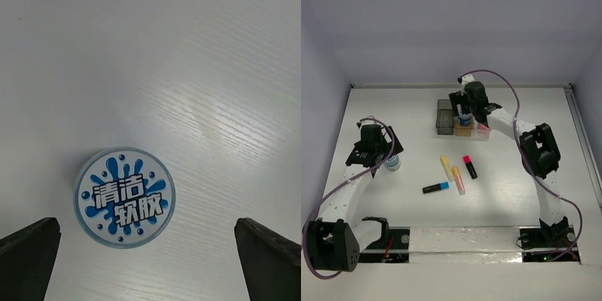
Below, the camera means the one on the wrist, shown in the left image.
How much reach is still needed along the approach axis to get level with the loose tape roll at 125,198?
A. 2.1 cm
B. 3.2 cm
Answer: B
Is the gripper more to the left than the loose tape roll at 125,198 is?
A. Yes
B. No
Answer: B
